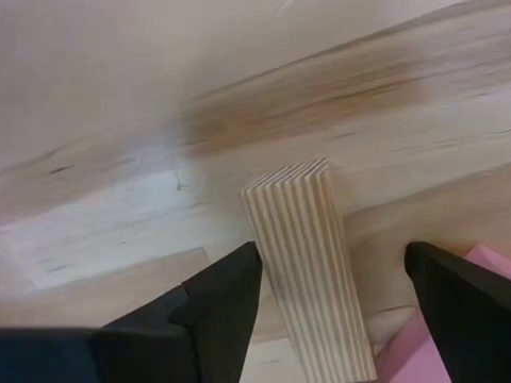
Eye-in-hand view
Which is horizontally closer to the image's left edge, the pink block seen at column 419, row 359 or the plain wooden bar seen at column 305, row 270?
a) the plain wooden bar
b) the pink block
a
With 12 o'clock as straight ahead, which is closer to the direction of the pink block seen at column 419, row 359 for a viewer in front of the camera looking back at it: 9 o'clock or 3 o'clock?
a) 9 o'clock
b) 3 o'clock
a
